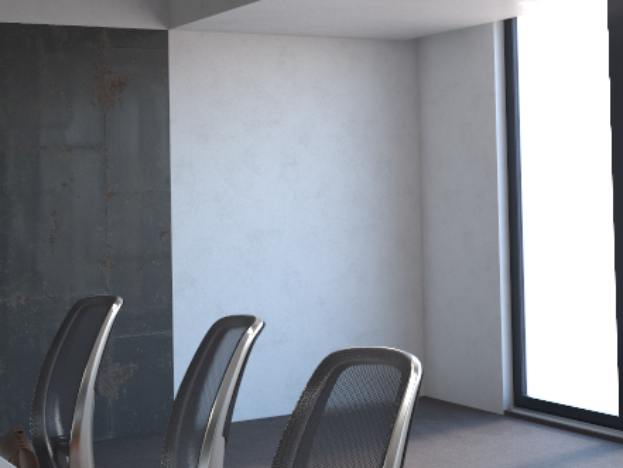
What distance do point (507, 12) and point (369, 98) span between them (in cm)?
164

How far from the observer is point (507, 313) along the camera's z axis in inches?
322

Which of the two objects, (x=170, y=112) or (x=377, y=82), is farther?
(x=377, y=82)

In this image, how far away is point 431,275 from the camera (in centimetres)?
891

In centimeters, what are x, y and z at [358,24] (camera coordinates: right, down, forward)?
(29, -133, 795)

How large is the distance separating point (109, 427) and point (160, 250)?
1.12 meters

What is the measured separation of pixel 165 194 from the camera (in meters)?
8.15

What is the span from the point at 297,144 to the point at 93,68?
1459 millimetres

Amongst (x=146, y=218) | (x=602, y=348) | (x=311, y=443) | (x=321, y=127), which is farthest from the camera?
(x=321, y=127)

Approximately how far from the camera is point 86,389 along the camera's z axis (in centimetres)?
417

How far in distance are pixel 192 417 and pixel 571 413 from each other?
4.63m

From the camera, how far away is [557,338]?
7.78 m

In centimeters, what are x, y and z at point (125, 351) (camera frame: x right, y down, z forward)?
(-114, 72, 806)

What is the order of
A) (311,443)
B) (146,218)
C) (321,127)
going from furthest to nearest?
(321,127)
(146,218)
(311,443)

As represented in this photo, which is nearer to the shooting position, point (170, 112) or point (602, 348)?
point (602, 348)

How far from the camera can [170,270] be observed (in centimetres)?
818

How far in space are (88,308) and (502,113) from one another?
4340 mm

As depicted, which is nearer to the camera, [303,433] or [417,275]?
[303,433]

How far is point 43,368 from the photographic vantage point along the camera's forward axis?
4.57m

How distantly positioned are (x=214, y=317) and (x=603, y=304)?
2542mm

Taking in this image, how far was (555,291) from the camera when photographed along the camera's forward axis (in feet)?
25.5

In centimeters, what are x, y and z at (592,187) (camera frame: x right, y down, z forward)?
(168, -27, 740)

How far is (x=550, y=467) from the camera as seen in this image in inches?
262
